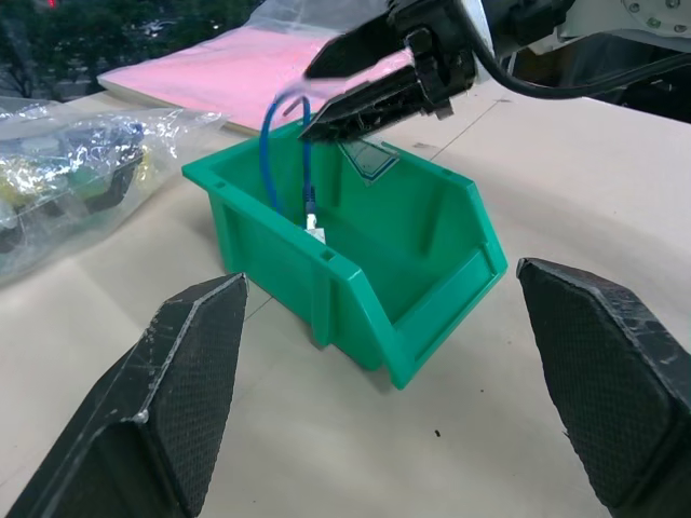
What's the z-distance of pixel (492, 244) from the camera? 259mm
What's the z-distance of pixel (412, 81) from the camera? 224mm
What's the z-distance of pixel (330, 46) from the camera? 246mm
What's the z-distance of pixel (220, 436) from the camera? 80mm
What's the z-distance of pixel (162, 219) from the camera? 361mm
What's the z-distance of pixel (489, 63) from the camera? 195mm
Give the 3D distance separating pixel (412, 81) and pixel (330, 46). 57mm
